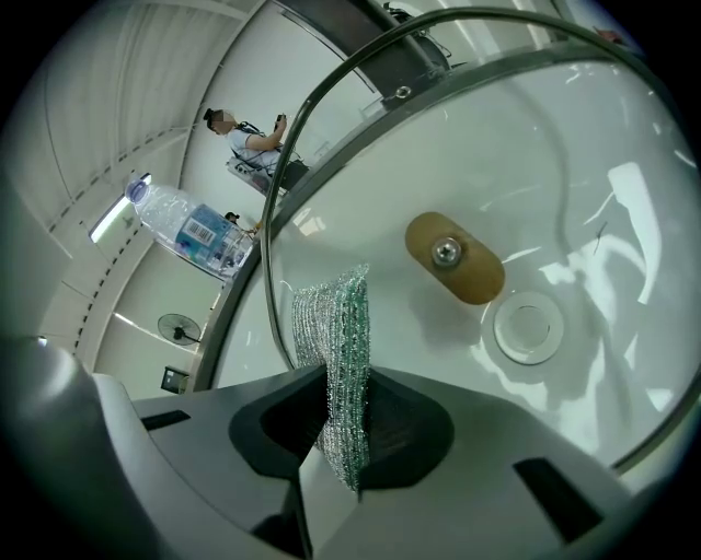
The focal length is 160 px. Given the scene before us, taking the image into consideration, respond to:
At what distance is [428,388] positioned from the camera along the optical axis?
6.5cm

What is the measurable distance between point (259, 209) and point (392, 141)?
3456 mm

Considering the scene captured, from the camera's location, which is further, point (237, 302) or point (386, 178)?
point (237, 302)

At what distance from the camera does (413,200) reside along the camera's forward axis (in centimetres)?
10.9

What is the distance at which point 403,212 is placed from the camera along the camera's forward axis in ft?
0.37

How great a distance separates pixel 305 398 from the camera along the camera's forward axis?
7.3 centimetres

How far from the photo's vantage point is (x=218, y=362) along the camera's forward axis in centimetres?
12.9

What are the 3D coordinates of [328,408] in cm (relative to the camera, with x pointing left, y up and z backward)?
(1.1, -7.5, -8.6)

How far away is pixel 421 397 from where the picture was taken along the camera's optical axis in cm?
6.0

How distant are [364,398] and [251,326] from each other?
0.409 ft

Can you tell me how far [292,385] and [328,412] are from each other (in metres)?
0.04

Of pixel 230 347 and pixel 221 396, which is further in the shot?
pixel 230 347

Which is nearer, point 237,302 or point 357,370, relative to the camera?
point 357,370

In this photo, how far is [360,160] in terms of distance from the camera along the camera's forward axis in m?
0.11

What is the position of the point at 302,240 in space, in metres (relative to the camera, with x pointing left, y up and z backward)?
(0.043, 0.045, -0.160)

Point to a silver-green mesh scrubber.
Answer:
(337, 351)

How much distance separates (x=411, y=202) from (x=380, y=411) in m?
0.14

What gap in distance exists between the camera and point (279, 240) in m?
0.17
